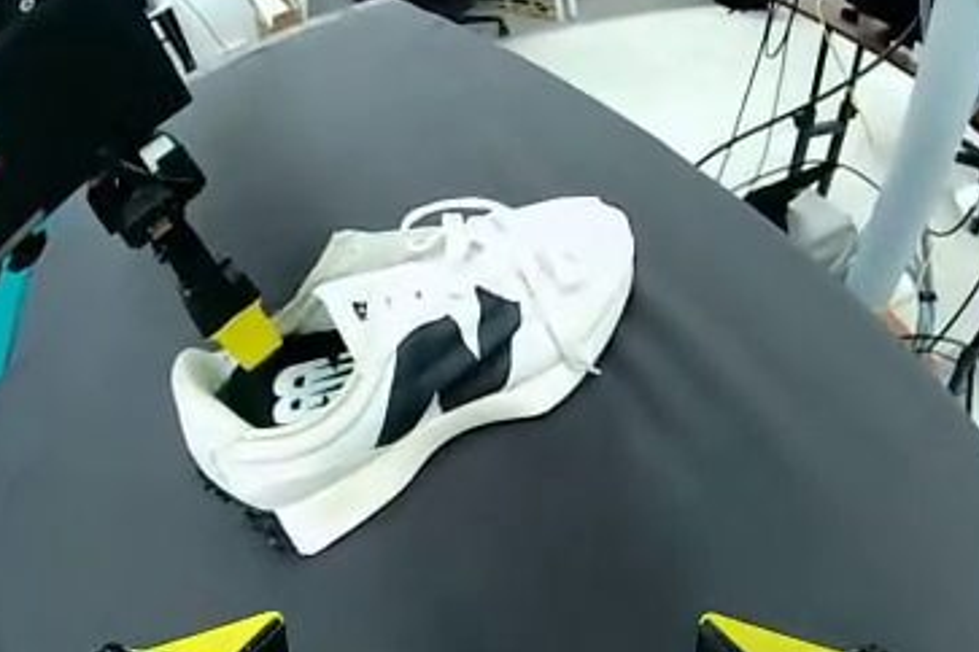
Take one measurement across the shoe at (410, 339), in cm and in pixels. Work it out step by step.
Physical span ≈ 12.3 cm
Endpoints: (345, 233), (466, 430)
Span in the image = √((466 − 345)² + (430 − 233)²) = 231 px
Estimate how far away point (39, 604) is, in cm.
29.0
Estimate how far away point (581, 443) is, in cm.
31.5
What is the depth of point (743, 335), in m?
0.34
